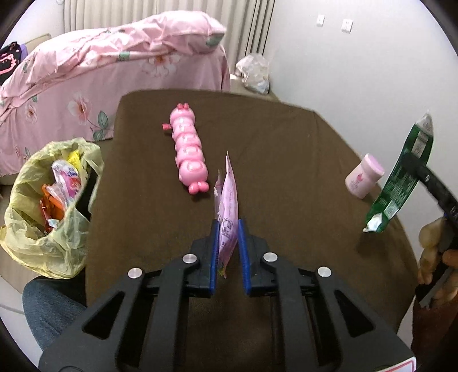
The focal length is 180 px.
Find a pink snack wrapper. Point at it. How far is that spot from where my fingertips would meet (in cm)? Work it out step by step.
Where the fingertips would meet: pixel (226, 228), depth ≈ 13.1 cm
Pink snack wrapper: pixel (228, 197), depth ≈ 13.9 cm
Forward = object depth - fingertip depth = 13.9 - 13.1 = 0.8 cm
Right of the fingertips ≈ 0.1 cm
Down from the fingertips ≈ -2.3 cm
Straight-line distance = √(forward² + right² + down²) = √(0.8² + 0.1² + (-2.3)²) = 2.4 cm
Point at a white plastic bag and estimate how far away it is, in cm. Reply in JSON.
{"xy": [253, 73], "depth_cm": 155.1}
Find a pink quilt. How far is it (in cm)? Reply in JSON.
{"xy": [100, 66], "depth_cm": 32.0}
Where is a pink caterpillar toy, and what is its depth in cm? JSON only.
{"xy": [187, 152], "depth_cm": 19.4}
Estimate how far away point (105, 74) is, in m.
0.346
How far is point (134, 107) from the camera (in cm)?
28.4
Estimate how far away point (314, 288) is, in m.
0.060
